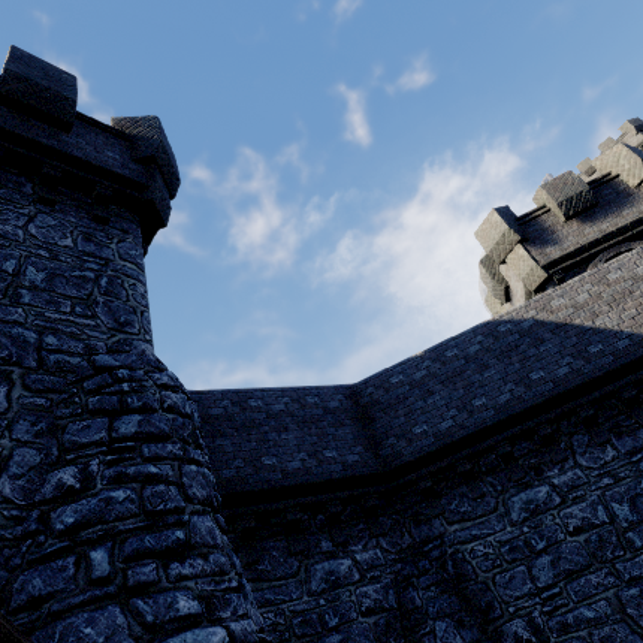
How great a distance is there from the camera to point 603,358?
11.0 m

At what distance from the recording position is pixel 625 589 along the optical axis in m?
9.12

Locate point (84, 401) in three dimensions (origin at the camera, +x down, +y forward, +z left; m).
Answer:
(1.18, 7.07, 3.46)

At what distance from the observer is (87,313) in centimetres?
836

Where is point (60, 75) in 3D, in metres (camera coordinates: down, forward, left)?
(-5.56, 11.02, 5.90)

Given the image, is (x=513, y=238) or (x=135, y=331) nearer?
(x=135, y=331)

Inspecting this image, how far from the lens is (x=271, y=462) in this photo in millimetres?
10453

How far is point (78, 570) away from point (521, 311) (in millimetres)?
10913

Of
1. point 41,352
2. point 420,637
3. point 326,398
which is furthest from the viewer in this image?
point 326,398

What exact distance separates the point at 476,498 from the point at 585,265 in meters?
10.9

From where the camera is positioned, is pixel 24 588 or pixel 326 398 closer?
pixel 24 588

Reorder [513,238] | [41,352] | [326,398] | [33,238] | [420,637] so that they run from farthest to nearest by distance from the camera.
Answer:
[513,238], [326,398], [420,637], [33,238], [41,352]

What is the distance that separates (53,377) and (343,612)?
6948mm

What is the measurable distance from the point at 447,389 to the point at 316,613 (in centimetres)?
581

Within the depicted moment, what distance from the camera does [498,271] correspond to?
67.2 ft

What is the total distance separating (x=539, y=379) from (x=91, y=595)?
9.91m

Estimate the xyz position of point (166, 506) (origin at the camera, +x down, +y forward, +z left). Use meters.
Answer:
(2.44, 6.32, 2.03)

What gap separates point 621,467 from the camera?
10.2m

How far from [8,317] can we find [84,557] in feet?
12.9

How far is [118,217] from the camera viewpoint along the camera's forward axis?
10600mm

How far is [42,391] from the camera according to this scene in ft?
22.8

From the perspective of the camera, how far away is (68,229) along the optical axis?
941 cm
